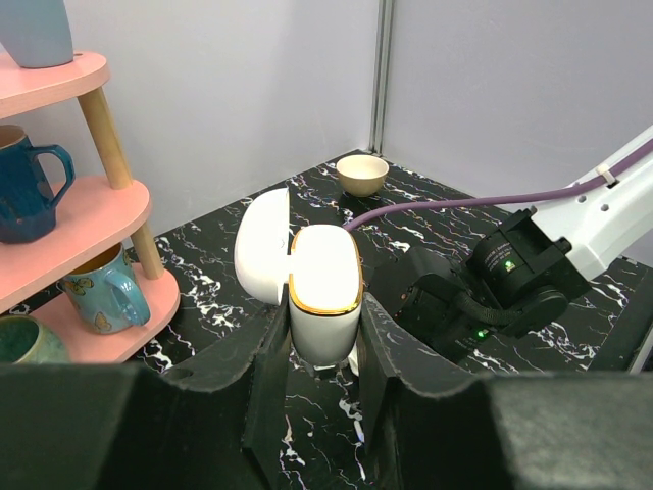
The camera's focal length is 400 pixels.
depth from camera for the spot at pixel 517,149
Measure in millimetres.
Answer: The depth is 847 mm.
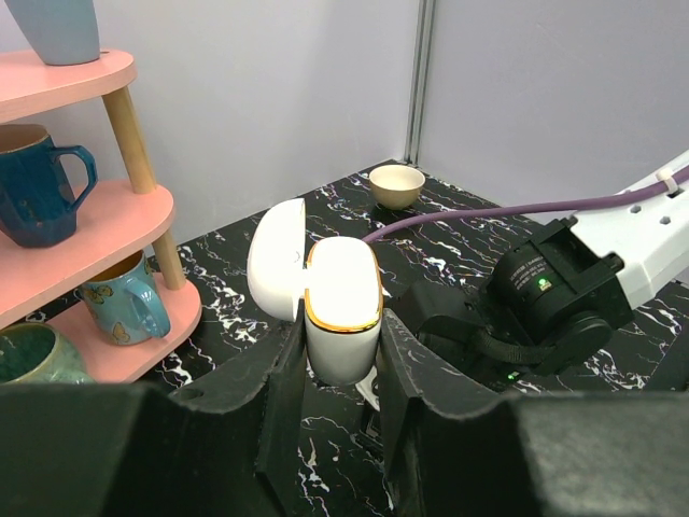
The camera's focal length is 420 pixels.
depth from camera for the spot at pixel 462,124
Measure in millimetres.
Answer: The depth is 975 mm.
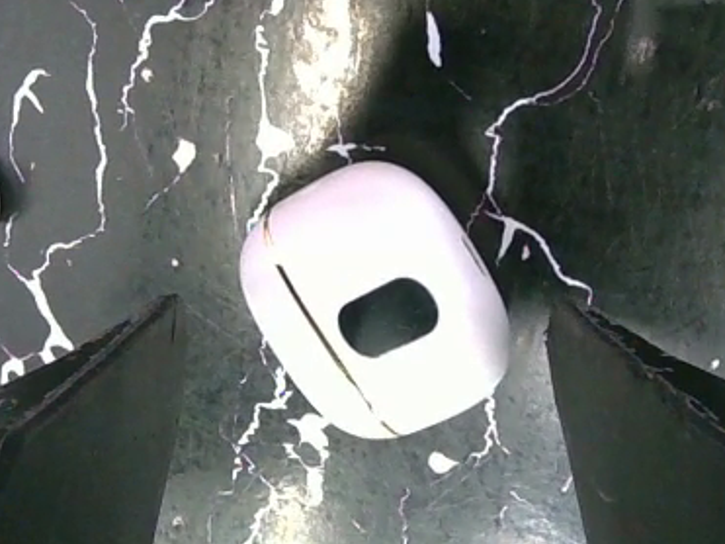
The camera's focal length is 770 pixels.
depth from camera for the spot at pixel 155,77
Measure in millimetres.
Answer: The depth is 160 mm.
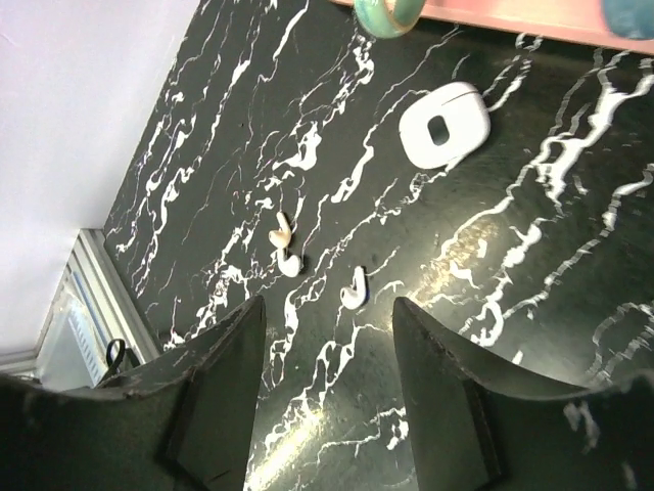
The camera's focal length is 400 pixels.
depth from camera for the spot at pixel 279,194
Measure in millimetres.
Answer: The depth is 355 mm.
